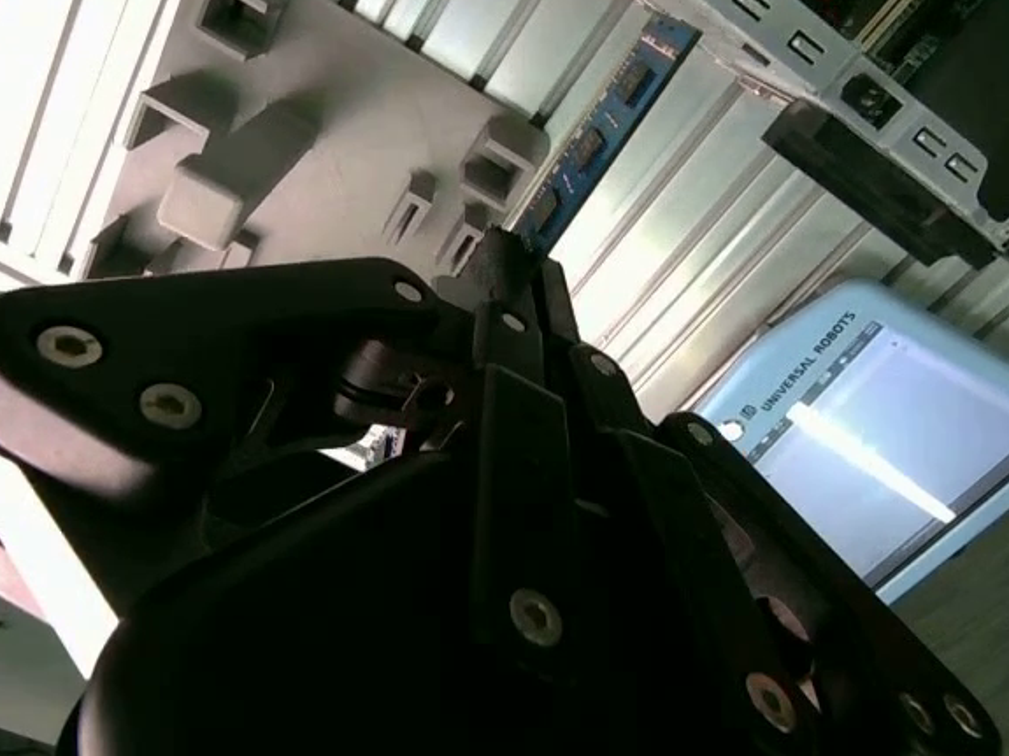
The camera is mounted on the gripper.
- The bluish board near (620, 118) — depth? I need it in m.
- About 0.154m
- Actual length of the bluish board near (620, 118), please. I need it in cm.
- About 5.7cm
